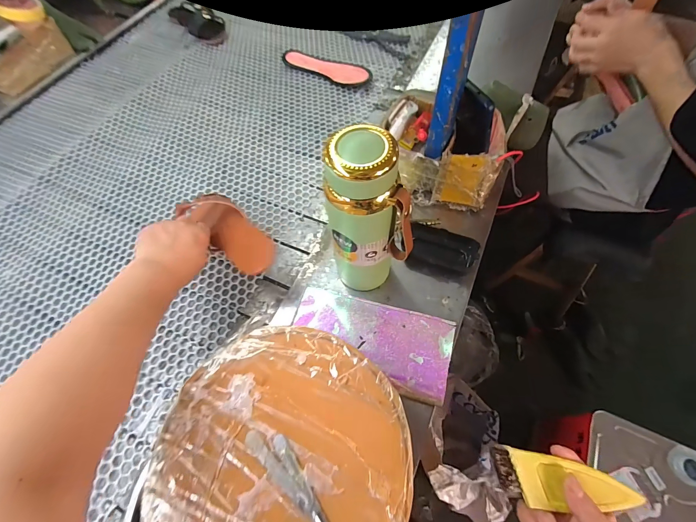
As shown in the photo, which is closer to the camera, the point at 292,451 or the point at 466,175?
the point at 292,451

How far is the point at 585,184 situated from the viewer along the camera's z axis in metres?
0.706

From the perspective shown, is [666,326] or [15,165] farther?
[666,326]

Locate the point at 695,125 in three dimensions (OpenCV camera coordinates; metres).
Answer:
(0.526, -0.204, 0.489)

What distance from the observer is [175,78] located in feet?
2.700

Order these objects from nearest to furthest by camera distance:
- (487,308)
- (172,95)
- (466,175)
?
(466,175)
(172,95)
(487,308)

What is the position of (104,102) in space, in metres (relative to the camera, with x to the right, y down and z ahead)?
(-0.587, -0.383, 0.778)

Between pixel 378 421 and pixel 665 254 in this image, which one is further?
pixel 665 254

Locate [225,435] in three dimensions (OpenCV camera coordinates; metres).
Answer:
(-0.122, 0.173, 0.320)

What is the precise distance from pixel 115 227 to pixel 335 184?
50.3 centimetres

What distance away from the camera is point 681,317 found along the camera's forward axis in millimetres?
1250

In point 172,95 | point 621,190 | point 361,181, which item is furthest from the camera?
point 172,95

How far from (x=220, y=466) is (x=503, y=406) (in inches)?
41.88

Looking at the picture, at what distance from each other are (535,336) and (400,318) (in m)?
0.926

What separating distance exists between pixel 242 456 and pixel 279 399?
59 millimetres

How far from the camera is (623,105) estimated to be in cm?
66.6

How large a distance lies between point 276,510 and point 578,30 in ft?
3.112

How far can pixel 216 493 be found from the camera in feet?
0.995

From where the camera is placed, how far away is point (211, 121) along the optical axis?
2.397 ft

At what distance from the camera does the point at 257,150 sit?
2.186ft

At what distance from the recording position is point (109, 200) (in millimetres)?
620

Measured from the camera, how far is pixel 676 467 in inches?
27.45

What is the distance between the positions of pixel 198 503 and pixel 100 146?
2.412 feet
